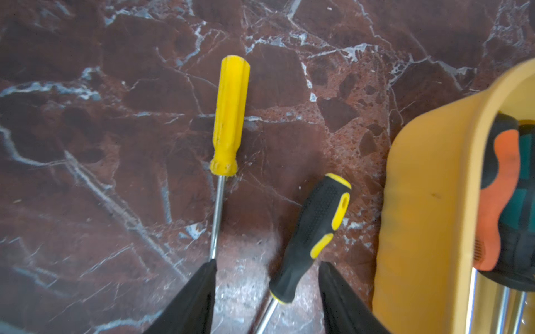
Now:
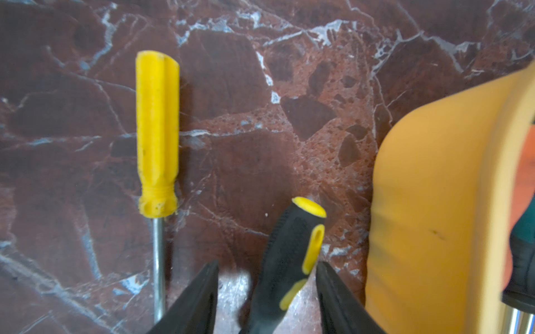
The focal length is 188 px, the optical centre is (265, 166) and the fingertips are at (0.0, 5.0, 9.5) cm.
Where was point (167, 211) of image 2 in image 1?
[231, 172]
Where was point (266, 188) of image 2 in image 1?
[301, 167]
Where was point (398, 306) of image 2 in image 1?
[403, 258]
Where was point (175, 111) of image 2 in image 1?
[245, 99]
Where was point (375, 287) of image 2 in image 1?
[385, 252]
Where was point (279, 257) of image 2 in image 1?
[315, 214]
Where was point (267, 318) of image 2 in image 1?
[300, 263]
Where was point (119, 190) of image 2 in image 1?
[193, 156]
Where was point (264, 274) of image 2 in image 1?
[299, 228]
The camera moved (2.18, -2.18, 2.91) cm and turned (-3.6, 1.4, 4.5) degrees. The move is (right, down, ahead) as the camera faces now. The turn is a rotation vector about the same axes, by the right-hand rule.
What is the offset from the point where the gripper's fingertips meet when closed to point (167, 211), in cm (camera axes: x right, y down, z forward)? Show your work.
In image 1: (231, 172)
Lens distortion: small
Without the rotation = (231, 172) rotated by (3.6, -1.4, -4.5) degrees = (226, 163)
Disparity in x = 226 − 167 = 59 px
Pixels from centre = 226 − 265 = -39 px
Depth = (focal length × move right − pixels from centre × move ahead) / disparity = (188 × 2.18 − (-39) × 2.91) / 59 = (409.84 − (-113.49)) / 59 = 523.33 / 59 = 8.9 cm
Right of the camera = (x − centre x) × depth / focal length = (167 − 265) × 8.9 / 188 = -4.6 cm
Down from the camera = (y − centre y) × depth / focal length = (211 − 166) × 8.9 / 188 = 2.1 cm
Offset = (right, down, depth) − fingertips = (-4.6, 2.1, 8.9) − (0.0, 5.0, 9.5) = (-4.6, -2.9, -0.6) cm
Between the fingers? no
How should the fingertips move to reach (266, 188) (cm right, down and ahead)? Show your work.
In image 1: (301, 167)
Lens distortion: small
Without the rotation = (301, 167) rotated by (3.6, -1.4, -4.5) degrees = (296, 153)
Disparity in y = 153 − 188 = -35 px
Pixels from centre = 153 − 166 = -13 px
Depth = (focal length × move down − pixels from centre × move ahead) / disparity = (188 × (-2.18) − (-13) × 2.91) / (-35) = (-409.84 − (-37.83)) / (-35) = -372.01 / (-35) = 10.6 cm
Right of the camera = (x − centre x) × depth / focal length = (266 − 265) × 10.6 / 188 = 0.1 cm
Down from the camera = (y − centre y) × depth / focal length = (188 − 166) × 10.6 / 188 = 1.2 cm
Offset = (right, down, depth) − fingertips = (0.1, 1.2, 10.6) − (0.0, 5.0, 9.5) = (0.1, -3.8, 1.1) cm
Between the fingers? no
